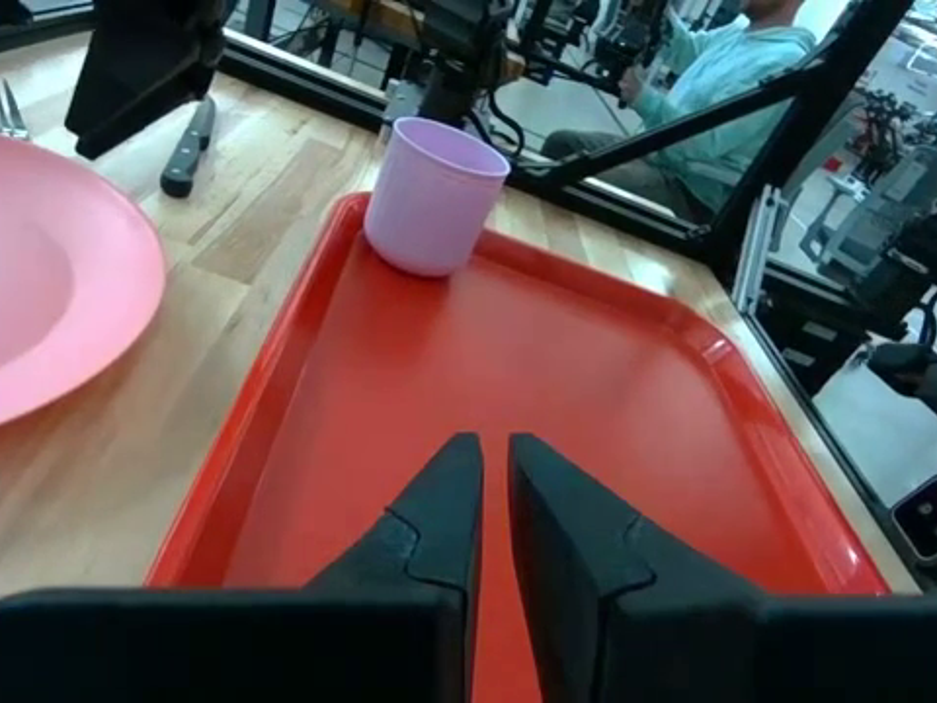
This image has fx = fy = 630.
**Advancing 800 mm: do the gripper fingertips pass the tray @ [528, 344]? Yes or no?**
yes

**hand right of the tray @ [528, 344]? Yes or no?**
no

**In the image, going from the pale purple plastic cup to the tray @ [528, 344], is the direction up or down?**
down

